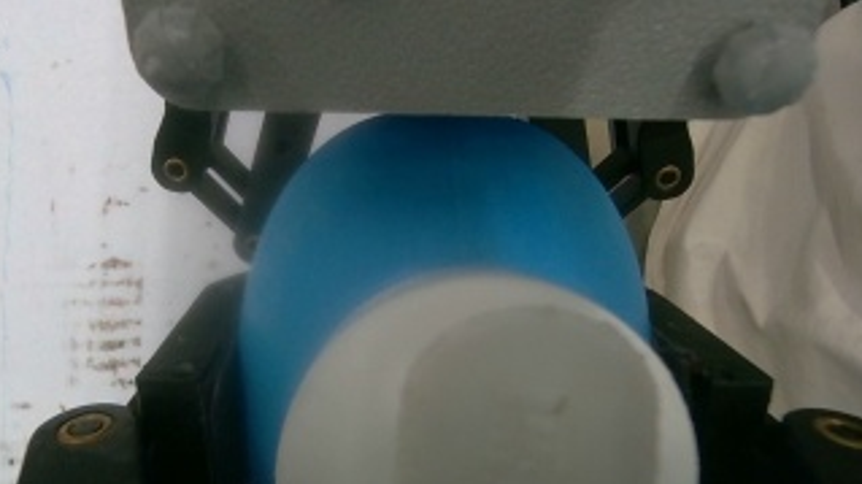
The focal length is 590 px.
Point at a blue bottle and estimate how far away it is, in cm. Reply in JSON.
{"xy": [431, 236], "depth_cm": 6.9}
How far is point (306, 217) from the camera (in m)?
0.079
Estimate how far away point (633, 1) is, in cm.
6.1
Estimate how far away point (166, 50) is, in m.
0.061
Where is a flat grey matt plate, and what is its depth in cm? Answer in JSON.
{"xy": [471, 25], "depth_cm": 6.2}
